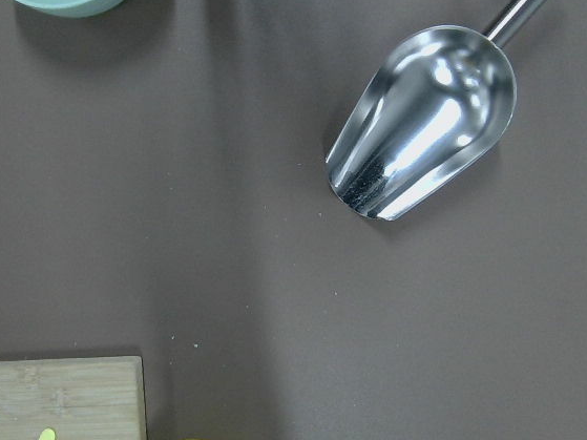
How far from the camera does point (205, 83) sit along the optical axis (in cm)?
39.1

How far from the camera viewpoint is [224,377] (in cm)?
38.4

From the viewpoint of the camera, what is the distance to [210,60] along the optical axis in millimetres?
392

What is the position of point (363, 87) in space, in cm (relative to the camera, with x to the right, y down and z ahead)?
(5.5, -10.5, 38.6)

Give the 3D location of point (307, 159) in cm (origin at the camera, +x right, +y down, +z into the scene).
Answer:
(1.1, -4.8, 38.6)

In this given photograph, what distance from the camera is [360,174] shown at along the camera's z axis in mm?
366

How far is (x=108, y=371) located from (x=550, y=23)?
0.44 m

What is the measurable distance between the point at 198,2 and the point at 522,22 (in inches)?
9.66

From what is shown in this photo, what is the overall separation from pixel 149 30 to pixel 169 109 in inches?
2.66

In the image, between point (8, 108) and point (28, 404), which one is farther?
point (8, 108)

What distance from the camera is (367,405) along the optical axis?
14.93 inches

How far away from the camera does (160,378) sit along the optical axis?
38.7 centimetres

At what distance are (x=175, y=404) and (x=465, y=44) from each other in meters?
0.35

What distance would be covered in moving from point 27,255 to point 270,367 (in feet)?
0.72

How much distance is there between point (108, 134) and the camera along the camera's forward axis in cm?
39.4

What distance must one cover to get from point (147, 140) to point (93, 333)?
0.16 metres

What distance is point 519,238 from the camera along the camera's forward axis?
1.239ft

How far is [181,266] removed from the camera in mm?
388

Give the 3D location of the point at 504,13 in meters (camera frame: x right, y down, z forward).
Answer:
(0.147, -0.145, 0.343)

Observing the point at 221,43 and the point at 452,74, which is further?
the point at 221,43

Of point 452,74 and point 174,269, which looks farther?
point 174,269
